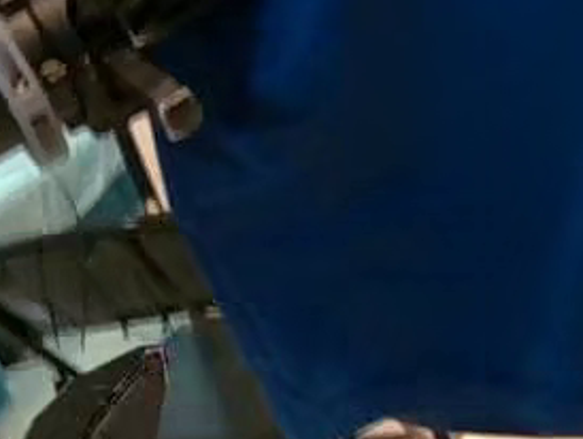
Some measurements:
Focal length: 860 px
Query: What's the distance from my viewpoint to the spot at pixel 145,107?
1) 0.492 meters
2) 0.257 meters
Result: 2
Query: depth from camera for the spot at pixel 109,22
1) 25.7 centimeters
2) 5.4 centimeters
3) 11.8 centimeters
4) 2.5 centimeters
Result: 1
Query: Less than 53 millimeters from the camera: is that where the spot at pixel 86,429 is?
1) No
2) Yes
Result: 1
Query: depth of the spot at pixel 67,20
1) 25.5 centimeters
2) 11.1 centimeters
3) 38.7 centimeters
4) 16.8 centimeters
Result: 1
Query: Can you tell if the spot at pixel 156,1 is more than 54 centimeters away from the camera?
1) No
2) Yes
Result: 1
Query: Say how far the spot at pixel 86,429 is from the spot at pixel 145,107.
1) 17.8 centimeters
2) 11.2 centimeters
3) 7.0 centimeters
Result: 1
